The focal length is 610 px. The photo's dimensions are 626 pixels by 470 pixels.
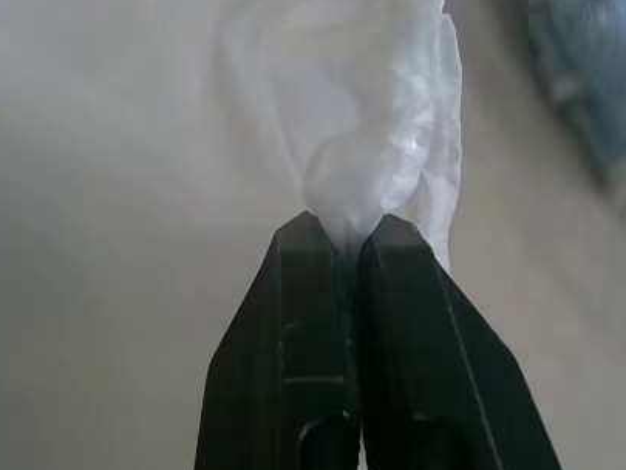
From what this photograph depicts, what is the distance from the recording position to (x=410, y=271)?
0.074m

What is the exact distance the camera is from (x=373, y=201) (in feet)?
0.279

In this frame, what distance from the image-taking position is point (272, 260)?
7.6 centimetres

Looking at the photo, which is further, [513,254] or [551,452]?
[513,254]

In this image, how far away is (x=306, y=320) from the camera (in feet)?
0.220

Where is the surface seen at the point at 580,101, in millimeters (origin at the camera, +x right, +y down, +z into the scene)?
(112, -57, 259)

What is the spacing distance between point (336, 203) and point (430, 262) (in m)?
0.016

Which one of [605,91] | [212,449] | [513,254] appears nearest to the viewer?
[212,449]

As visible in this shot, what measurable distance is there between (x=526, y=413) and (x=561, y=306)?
148mm

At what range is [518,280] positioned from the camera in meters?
0.191

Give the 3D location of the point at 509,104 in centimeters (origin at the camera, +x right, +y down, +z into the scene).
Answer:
(7.3, -4.9, 23.0)

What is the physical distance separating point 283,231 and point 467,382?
30 millimetres

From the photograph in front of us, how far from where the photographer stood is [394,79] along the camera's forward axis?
9.4 centimetres

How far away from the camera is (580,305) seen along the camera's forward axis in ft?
0.675

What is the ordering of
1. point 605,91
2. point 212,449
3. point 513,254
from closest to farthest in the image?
1. point 212,449
2. point 513,254
3. point 605,91

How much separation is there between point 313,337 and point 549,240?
0.544 ft

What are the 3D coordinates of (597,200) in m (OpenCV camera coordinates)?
(0.108, -0.014, 0.239)

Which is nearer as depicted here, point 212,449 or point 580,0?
point 212,449

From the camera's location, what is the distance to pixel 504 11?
25.8cm

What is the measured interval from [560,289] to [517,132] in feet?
0.199

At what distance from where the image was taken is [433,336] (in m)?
0.067

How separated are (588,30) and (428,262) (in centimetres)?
22.0
